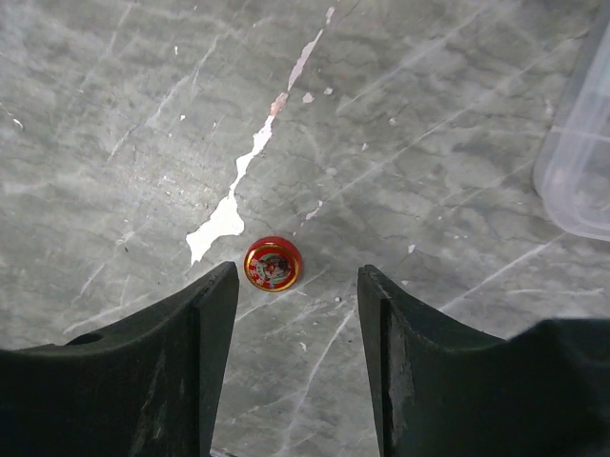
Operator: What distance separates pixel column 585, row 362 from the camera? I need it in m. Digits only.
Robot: 0.03
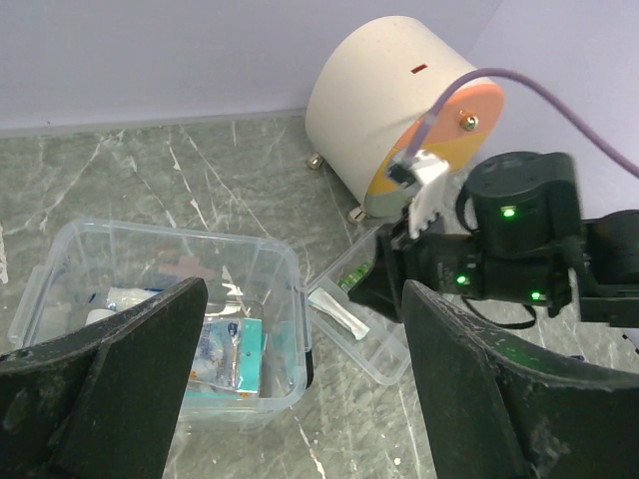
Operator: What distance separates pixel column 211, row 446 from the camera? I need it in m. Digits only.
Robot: 0.38
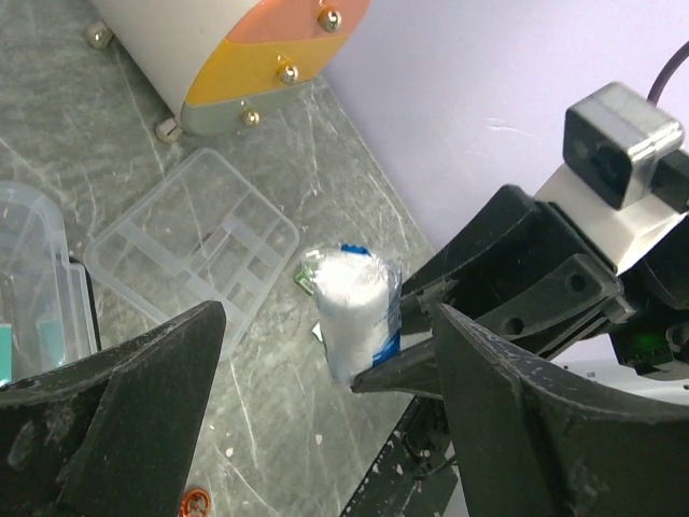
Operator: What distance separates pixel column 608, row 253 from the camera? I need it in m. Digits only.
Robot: 0.20
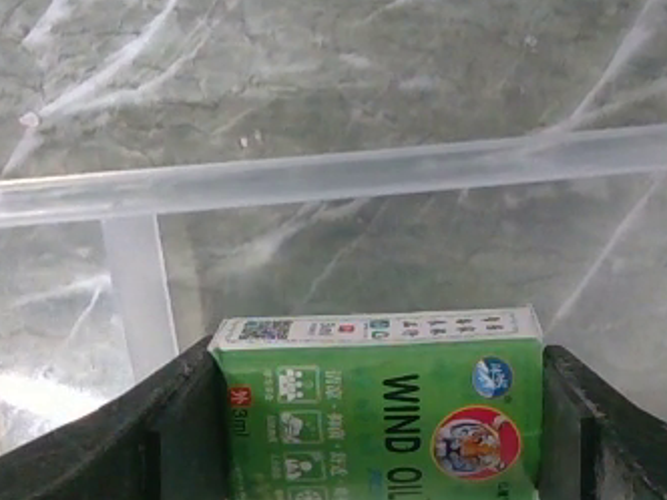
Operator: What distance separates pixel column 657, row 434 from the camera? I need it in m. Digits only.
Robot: 0.09
